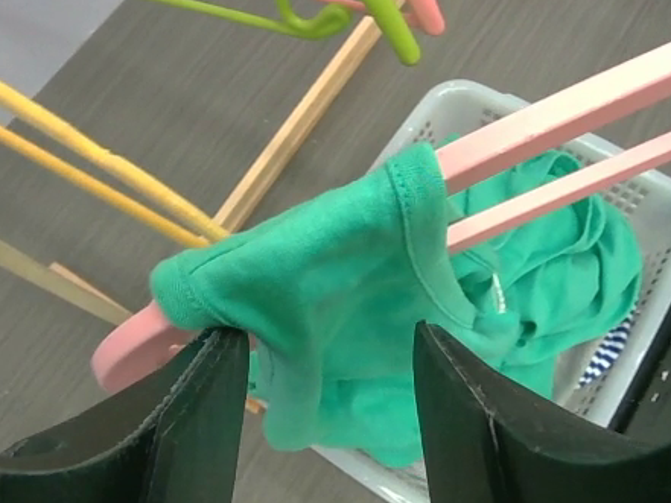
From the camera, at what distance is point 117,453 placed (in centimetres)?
6.6

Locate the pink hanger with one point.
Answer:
(644,78)

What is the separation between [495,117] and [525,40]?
0.192 m

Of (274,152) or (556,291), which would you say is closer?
(556,291)

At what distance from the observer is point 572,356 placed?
0.450 metres

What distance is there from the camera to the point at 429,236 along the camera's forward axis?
12.6cm

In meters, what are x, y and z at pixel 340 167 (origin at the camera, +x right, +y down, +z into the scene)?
(0.005, -0.091, 0.655)

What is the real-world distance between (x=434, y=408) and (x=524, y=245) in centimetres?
27.6

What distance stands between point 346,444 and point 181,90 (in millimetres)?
474

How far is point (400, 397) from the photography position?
0.411 metres

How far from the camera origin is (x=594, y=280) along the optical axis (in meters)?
0.410

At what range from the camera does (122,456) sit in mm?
65

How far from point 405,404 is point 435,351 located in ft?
1.005

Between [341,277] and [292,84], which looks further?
[292,84]

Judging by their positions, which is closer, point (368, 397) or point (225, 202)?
point (368, 397)

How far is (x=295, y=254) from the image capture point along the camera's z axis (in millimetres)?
120

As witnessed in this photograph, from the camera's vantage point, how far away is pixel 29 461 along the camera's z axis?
0.206 feet

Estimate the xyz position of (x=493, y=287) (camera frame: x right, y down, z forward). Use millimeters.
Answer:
(92, 21, 346)
